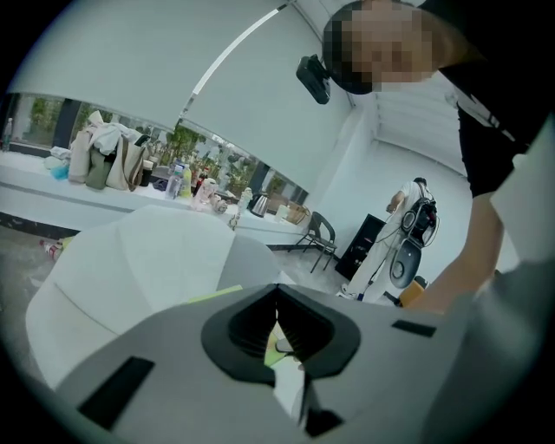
Q: how about the folding chair located at (316, 237), is it farther than 0.7 metres from the camera
A. No
B. Yes
A: B.
Q: Tell me whether pixel (340, 129) is closer to the camera than pixel (305, 136).
A. Yes
B. No
A: B.
Q: which one is more distant pixel (381, 149) or pixel (310, 175)
A. pixel (381, 149)
B. pixel (310, 175)
A: A.
Q: How far is pixel (272, 270) from where the picture was taken?
A. 0.30 metres
B. 0.56 metres
A: B.
